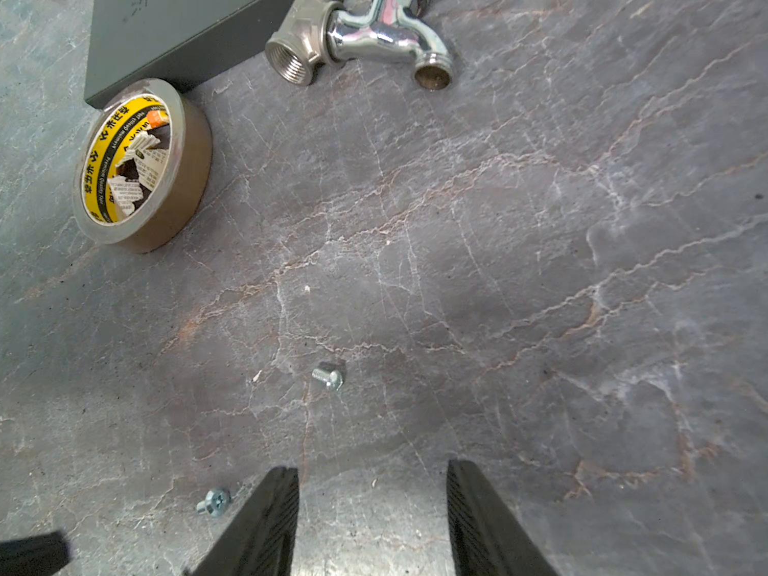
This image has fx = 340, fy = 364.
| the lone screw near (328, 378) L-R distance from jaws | 0.8 inches to the left |
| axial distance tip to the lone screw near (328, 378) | 2.3 inches |
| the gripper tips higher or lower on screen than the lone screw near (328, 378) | lower |
